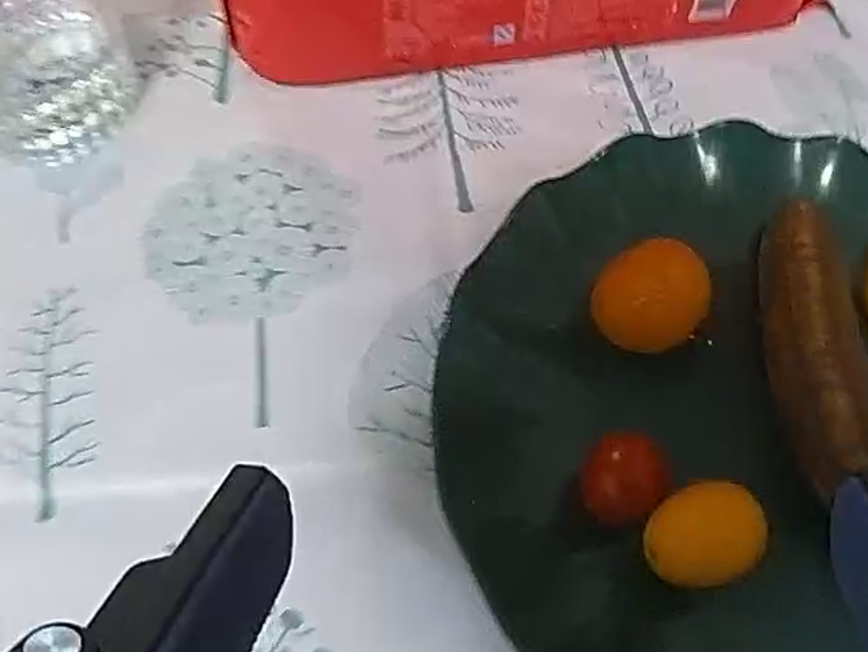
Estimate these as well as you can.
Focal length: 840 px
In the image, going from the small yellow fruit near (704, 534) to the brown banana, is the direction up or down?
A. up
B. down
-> A
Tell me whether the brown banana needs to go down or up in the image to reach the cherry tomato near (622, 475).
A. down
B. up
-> A
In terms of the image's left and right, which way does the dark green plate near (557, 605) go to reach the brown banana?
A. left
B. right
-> B
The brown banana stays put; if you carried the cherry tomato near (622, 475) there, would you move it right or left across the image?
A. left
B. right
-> B
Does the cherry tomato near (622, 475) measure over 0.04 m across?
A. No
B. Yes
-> A
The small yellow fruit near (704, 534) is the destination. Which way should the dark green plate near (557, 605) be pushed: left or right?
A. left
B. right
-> B
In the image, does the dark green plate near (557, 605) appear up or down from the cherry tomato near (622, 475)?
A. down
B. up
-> A
